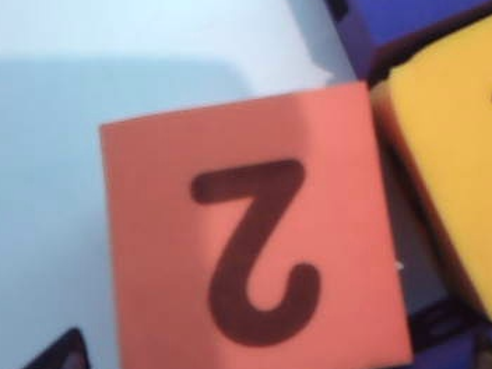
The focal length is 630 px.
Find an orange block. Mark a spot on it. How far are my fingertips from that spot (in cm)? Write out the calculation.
Where the fingertips would meet: pixel (275, 355), depth ~ 9.5 cm
Orange block: pixel (256, 270), depth ~ 11.2 cm
Ahead = object depth - fingertip depth = 11.2 - 9.5 = 1.7 cm
Right of the fingertips ~ -0.5 cm
Down from the fingertips ~ -0.8 cm
Total distance = sqrt(ahead**2 + right**2 + down**2) = sqrt(1.7**2 + (-0.5)**2 + (-0.8)**2) = 1.9 cm
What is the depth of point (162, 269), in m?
0.112
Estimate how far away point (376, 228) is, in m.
0.113
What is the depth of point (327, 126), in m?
0.116
